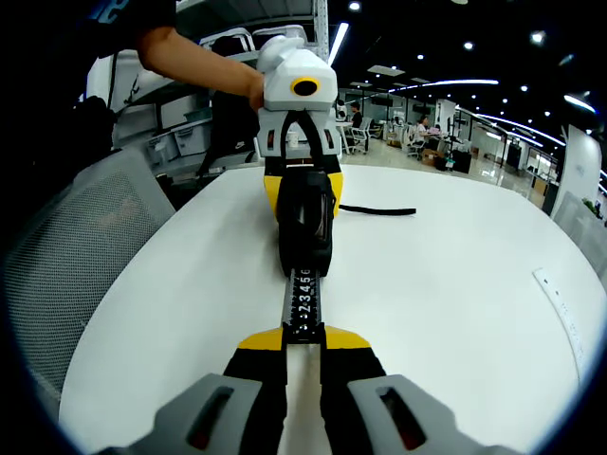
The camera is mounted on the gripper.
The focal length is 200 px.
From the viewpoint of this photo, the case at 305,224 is 15.8 cm away.
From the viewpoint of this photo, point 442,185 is 42.5 cm away.
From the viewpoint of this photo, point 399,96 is 458.2 cm away.
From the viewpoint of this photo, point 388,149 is 480.1 cm away.
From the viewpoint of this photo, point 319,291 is 14.8 cm away.
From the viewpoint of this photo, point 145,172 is 25.9 cm away.
